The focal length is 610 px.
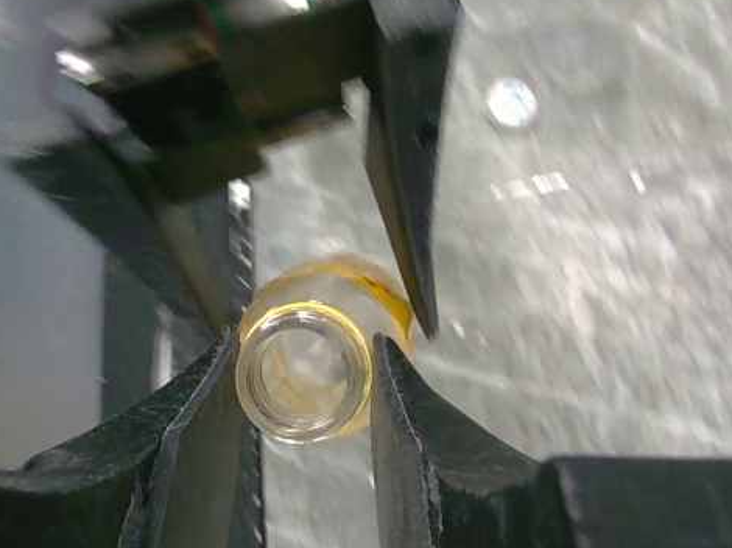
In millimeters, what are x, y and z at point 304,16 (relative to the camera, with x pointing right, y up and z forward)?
(-15, 63, 149)

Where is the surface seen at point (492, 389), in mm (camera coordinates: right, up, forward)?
(76, -70, 372)

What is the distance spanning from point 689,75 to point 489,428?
257 mm

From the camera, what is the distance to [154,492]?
0.072 meters

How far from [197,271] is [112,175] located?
0.180ft

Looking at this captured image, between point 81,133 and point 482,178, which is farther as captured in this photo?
point 482,178

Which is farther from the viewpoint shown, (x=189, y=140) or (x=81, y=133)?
(x=189, y=140)

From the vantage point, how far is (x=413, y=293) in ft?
0.707

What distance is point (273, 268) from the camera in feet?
1.390

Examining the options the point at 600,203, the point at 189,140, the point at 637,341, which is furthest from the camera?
the point at 600,203

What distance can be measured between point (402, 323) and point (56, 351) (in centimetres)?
35.6

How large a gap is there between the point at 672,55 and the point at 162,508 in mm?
434

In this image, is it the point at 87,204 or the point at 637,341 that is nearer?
the point at 87,204

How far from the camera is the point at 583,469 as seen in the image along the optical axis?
35 millimetres

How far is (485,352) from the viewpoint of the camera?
37.9 cm

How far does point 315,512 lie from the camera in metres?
0.373

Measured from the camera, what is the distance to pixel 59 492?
0.159 feet

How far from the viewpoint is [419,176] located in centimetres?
18.7

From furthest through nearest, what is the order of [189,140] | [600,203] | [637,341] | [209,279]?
[600,203], [637,341], [209,279], [189,140]

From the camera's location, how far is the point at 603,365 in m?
0.363

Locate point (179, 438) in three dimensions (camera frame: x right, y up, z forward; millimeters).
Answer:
(-26, -23, 83)

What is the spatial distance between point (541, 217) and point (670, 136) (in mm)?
94

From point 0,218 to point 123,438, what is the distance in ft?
1.598
